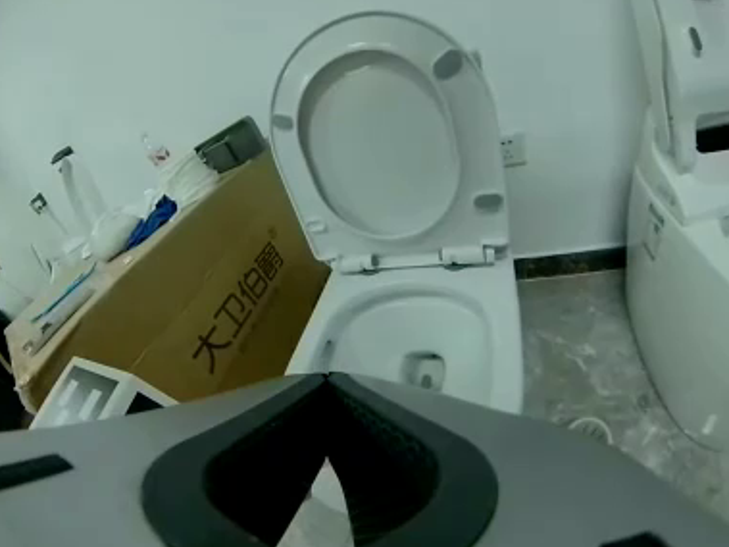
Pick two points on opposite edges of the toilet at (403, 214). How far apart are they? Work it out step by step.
True size ≈ 35.1 cm
Opposite edges: (300, 222), (505, 208)
Size in pixels = √((505 − 300)² + (222 − 208)²) = 205 px
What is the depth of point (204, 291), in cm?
54.3
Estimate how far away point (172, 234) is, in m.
0.493
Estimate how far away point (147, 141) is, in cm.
87.1
